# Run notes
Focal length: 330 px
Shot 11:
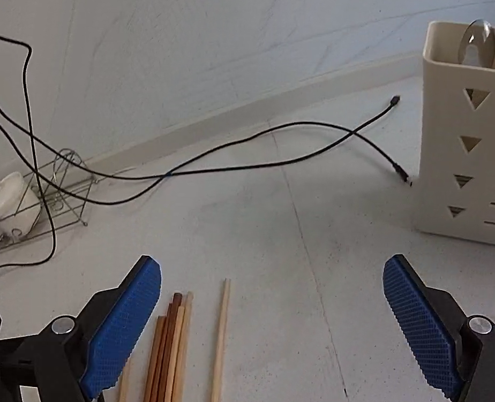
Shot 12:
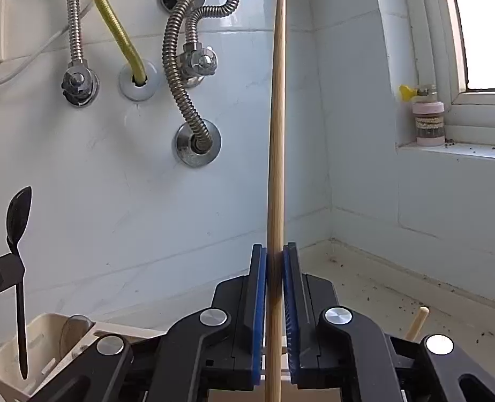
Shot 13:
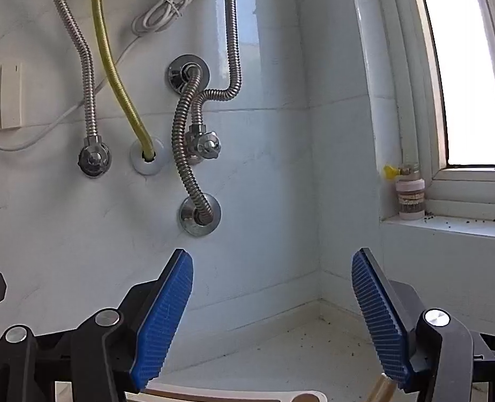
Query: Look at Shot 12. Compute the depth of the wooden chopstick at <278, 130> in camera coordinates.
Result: I'd estimate 0.13 m.
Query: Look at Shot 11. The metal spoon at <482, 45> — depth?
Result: About 0.18 m.
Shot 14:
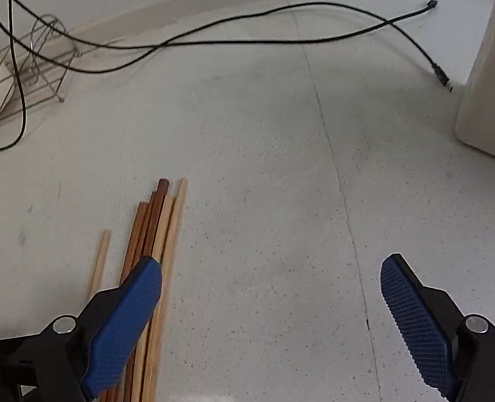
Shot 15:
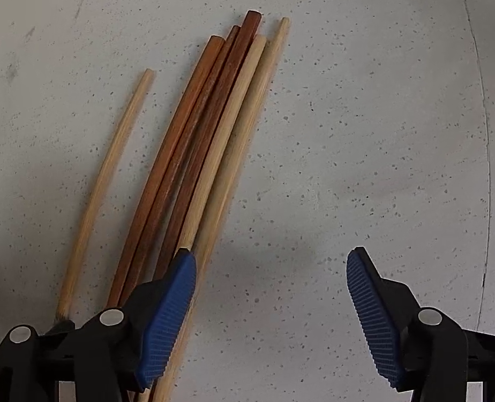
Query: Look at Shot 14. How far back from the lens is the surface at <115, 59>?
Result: It's roughly 0.36 m from the lens.
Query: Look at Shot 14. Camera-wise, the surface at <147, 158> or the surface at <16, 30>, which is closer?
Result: The surface at <147, 158> is nearer the lens.
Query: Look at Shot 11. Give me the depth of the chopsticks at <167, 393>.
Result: About 0.24 m.
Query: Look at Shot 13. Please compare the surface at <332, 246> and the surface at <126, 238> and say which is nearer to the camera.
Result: The surface at <126, 238>.
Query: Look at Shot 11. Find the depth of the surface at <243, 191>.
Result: 0.38 m, roughly.
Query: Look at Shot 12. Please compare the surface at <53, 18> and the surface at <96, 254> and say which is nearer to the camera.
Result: That would be the surface at <53, 18>.
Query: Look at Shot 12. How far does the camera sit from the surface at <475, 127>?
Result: 0.34 m or so.
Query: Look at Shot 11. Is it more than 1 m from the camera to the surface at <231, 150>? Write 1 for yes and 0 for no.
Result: 0
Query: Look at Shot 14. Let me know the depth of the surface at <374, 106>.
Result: The camera is 0.25 m from the surface at <374, 106>.
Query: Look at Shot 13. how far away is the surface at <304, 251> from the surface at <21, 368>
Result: It comes to 0.56 m.
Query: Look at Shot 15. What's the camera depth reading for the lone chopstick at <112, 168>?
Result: The camera is 0.15 m from the lone chopstick at <112, 168>.
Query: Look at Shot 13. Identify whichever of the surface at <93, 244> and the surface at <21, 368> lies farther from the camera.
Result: The surface at <93, 244> lies farther out.
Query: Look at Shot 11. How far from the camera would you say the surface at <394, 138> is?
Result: Maybe 0.36 m.
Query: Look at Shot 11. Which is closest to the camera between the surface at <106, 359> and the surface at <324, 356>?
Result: The surface at <106, 359> is closest.
